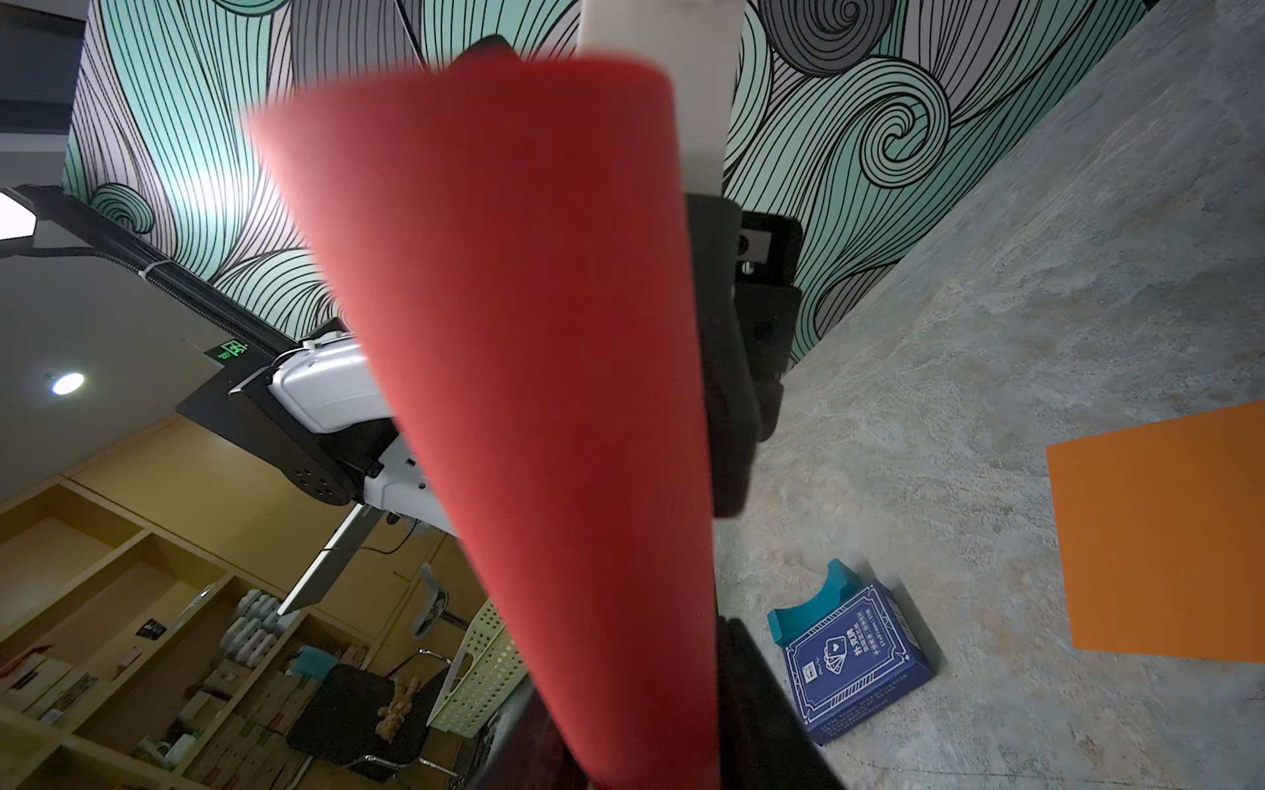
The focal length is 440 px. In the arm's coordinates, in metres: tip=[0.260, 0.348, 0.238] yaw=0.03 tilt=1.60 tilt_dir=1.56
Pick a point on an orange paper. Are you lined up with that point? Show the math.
Orange paper: at (1157, 489)
Spot straight below the gripper: below the picture
Gap right in the picture ≈ 0.125 m
Gap up in the picture ≈ 0.123 m
Picture right, in the arm's axes = (cos(yaw), sin(yaw)) = (cos(0.03), sin(0.03)) = (1.000, 0.030)
Picture up, in the arm's axes = (-sin(yaw), cos(yaw)) = (-0.030, 1.000)
Move = gap right × picture right + gap up × picture up = 0.125 × (1.000, 0.030) + 0.123 × (-0.030, 1.000) = (0.121, 0.127) m
Goal = tip + move = (0.260, 0.348) + (0.121, 0.127) = (0.381, 0.475) m
Length of the move = √(0.121² + 0.127²) = 0.175 m
Lined up (within 0.02 m)? 0.175 ≥ 0.02, so no
